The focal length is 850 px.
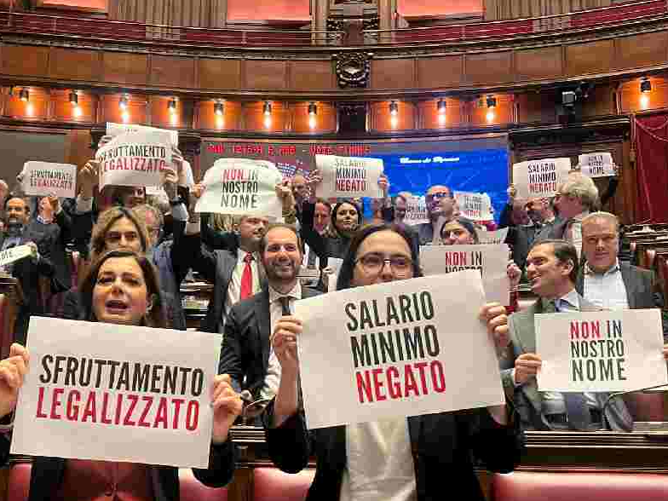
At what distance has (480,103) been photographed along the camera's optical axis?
1200 cm

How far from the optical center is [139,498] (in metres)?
1.94

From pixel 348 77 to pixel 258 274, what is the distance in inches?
340

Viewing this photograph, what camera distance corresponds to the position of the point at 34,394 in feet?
5.92

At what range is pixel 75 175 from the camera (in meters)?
6.55

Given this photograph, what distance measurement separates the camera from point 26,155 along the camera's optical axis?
1167 centimetres

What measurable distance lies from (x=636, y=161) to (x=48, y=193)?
8.15 meters

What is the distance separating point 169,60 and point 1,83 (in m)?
2.33

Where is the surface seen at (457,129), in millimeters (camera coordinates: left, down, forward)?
(-1710, -1665, 11974)

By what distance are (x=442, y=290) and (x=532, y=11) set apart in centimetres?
1354

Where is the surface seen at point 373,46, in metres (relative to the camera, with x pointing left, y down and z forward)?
(-0.55, -2.88, 12.20)

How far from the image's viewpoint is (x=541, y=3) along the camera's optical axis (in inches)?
569

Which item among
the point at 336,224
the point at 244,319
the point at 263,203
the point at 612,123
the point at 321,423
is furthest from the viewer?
the point at 612,123

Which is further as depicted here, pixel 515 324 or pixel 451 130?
pixel 451 130

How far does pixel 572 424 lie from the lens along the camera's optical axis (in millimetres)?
2981

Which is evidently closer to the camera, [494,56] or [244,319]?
[244,319]

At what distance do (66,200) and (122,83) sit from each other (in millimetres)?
7198

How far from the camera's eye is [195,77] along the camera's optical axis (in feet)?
39.3

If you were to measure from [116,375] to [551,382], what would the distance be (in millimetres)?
1401

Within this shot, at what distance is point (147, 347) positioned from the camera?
188cm

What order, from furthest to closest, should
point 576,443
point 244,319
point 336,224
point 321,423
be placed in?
point 336,224 > point 244,319 > point 576,443 > point 321,423

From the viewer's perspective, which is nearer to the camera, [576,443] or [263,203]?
[576,443]

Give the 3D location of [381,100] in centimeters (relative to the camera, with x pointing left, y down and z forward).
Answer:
(-66, -209, 1207)
